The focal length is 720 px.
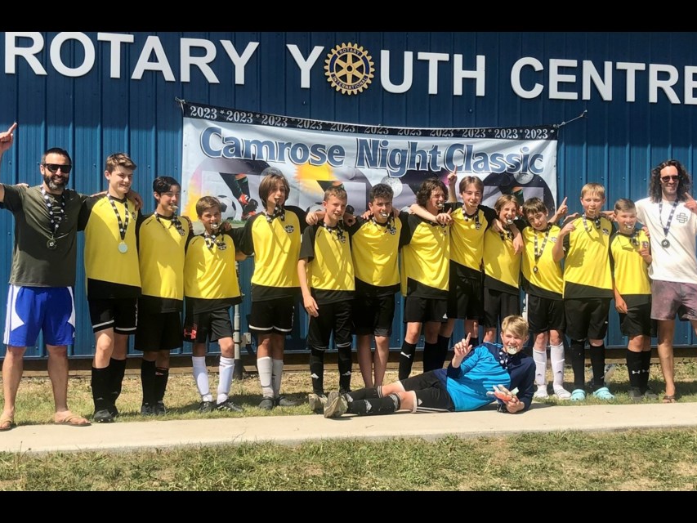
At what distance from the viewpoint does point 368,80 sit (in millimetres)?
8163

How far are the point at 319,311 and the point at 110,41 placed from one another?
3884mm

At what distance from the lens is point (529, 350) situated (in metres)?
8.31

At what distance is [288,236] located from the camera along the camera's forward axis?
6.07 metres

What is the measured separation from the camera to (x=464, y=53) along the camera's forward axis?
8367mm

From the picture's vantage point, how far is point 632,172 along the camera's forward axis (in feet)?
28.6

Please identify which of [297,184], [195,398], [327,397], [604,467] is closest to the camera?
[604,467]

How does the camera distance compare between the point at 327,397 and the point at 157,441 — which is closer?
the point at 157,441

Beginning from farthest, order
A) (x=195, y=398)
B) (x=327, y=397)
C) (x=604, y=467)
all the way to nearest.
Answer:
(x=195, y=398), (x=327, y=397), (x=604, y=467)

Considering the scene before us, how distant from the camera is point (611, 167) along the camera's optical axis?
869cm

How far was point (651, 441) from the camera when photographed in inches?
192

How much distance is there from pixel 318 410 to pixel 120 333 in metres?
1.65

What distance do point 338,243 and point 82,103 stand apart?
3.48 metres

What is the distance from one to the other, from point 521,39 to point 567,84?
0.77m

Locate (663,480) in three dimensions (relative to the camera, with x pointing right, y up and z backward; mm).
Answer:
(1823, -1271, -4145)

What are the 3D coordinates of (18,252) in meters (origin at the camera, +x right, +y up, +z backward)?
(-2.37, 0.07, -5.17)

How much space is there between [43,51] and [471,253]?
16.1 ft

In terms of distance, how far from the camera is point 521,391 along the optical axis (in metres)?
5.67

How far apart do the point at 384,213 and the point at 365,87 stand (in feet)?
8.31

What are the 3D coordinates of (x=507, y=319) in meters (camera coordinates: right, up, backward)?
(1.25, -0.45, -5.64)

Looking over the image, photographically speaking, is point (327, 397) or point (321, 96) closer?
point (327, 397)

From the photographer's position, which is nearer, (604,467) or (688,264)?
(604,467)

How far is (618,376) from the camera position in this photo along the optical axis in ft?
26.2
